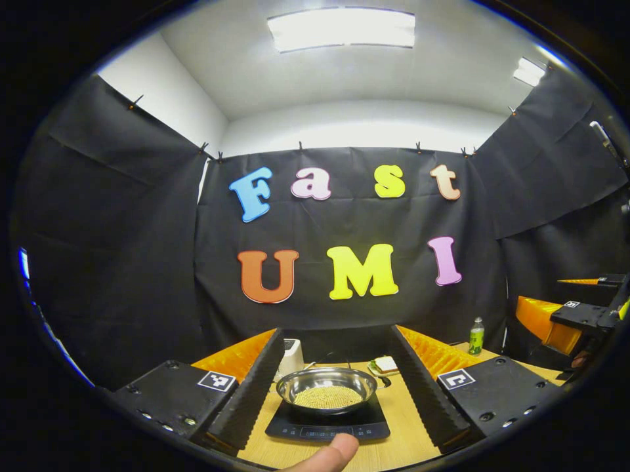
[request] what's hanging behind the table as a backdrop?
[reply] black cloth with colorful letters
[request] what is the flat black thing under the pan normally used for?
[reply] it's a portable cooktop, used for heating food in pans.
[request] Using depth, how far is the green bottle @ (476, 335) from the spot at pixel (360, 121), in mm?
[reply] In the real scene, the green bottle @ (476, 335) and the spot at pixel (360, 121) are separated by 2184 millimetres, point to point.
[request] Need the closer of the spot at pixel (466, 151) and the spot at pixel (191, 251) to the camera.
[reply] In the comparison between the spot at pixel (466, 151) and the spot at pixel (191, 251), the closer to the camera is the spot at pixel (191, 251).
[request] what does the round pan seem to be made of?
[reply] it looks like it's made of shiny metal, probably stainless steel.
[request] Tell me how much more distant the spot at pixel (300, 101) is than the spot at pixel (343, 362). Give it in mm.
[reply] The depth of the spot at pixel (300, 101) exceeds that of the spot at pixel (343, 362) by 1246 millimetres.
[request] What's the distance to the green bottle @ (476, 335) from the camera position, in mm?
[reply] The green bottle @ (476, 335) has a depth from the camera of 525 millimetres.
